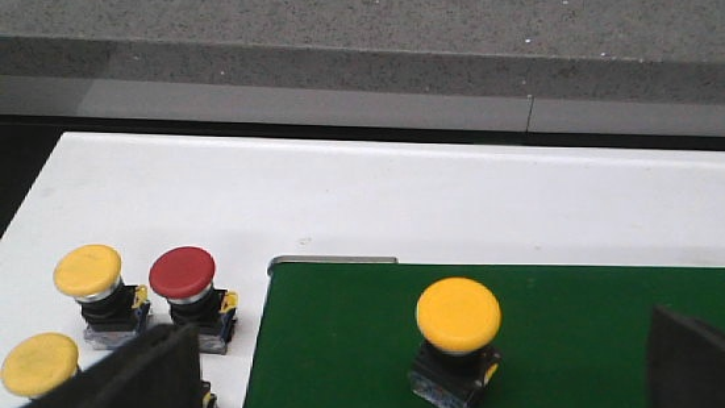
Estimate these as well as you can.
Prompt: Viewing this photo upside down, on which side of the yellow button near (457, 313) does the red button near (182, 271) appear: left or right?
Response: right

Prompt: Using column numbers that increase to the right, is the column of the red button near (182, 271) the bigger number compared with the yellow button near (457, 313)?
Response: no

